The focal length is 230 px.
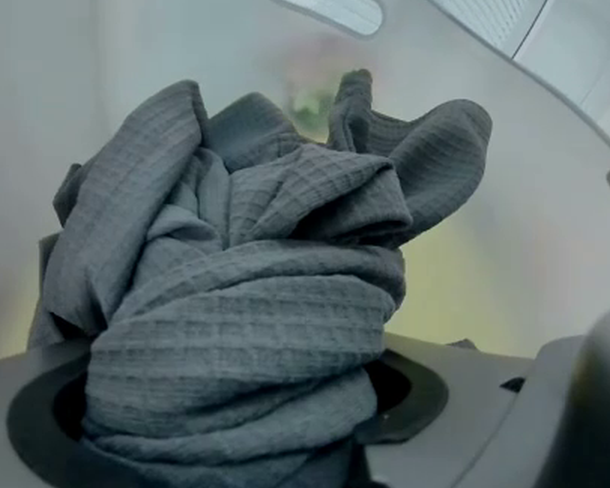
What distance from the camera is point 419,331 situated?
0.296 m

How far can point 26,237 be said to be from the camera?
0.121m

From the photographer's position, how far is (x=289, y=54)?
0.197m

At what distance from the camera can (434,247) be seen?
0.425 metres

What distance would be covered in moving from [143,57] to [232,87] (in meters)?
0.097

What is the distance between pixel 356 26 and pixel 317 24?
6.5 centimetres

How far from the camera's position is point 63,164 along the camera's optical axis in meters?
0.131

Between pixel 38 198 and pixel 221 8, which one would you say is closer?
pixel 38 198

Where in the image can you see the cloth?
[250,328]

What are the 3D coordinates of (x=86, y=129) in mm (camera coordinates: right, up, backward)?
(-207, 112, -134)

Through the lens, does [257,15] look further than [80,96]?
Yes

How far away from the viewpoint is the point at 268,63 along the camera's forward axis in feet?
0.630

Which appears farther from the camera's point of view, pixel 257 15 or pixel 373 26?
pixel 373 26

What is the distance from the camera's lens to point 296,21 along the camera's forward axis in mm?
184

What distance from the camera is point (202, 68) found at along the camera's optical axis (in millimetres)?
166

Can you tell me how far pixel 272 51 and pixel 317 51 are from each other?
5.3cm

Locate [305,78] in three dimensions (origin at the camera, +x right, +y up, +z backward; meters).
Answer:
(0.011, 0.178, -0.214)

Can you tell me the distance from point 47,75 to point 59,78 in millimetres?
14
